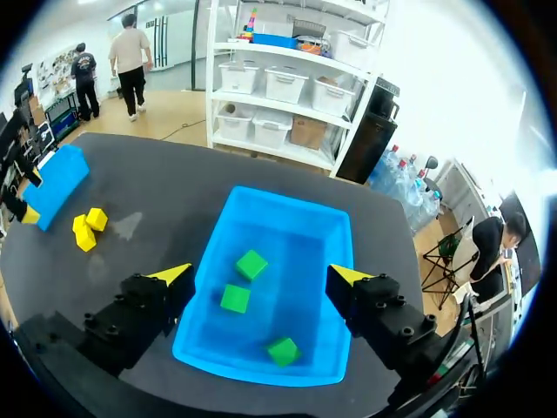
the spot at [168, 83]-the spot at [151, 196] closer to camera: The spot at [151, 196]
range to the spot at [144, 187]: 31 cm
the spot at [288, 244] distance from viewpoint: 28 cm
